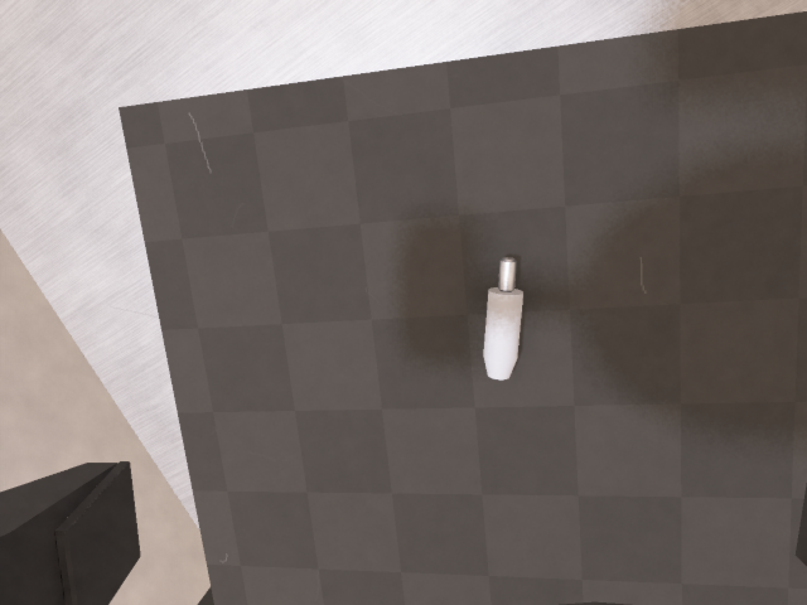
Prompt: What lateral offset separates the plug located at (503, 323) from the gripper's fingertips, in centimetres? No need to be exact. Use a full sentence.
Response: The lateral offset of the plug located at (503, 323) from the gripper fingertips is 2 centimetres right.

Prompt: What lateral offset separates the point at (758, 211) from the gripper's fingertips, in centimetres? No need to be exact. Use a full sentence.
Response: The lateral offset of the point at (758, 211) from the gripper fingertips is 10 centimetres right.

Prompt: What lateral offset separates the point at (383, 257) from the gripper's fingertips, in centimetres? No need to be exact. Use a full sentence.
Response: The lateral offset of the point at (383, 257) from the gripper fingertips is 2 centimetres left.

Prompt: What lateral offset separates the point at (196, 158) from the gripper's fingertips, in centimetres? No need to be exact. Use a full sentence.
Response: The lateral offset of the point at (196, 158) from the gripper fingertips is 9 centimetres left.

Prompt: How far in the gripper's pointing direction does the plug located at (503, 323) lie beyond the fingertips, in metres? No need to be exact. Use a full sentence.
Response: The gripper's remaining advance to be level with the plug located at (503, 323) is 0.11 metres.

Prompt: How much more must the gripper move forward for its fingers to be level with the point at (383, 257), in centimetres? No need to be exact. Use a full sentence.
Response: Moving straight along its axis, the tool tip reaches the level of the point at (383, 257) after 13 centimetres.

